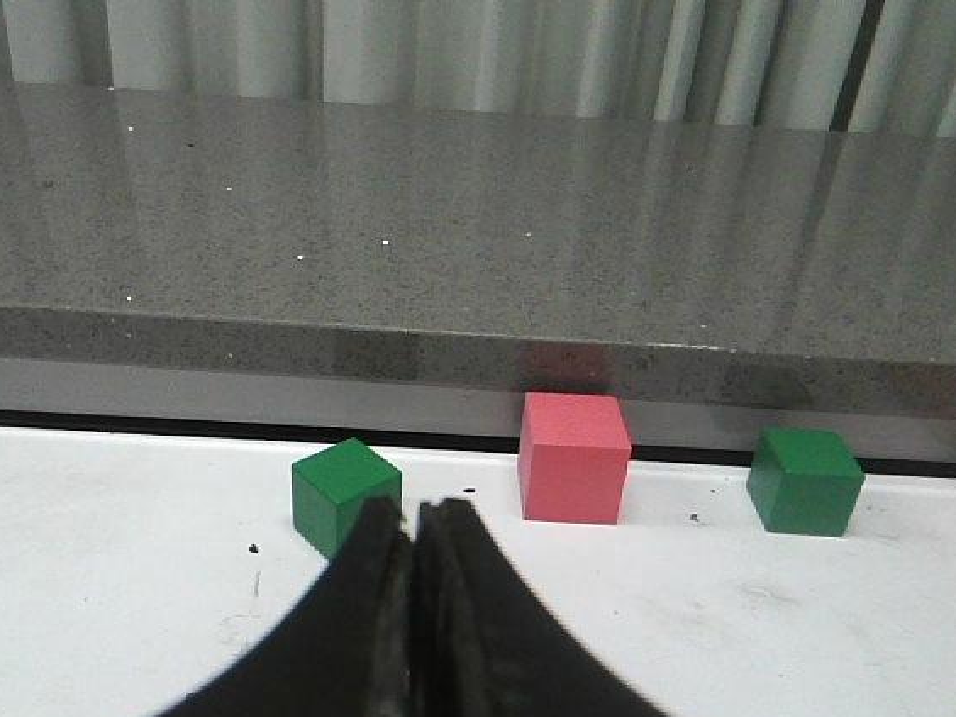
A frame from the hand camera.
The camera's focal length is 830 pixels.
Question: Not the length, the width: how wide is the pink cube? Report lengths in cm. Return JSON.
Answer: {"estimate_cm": 6.6}

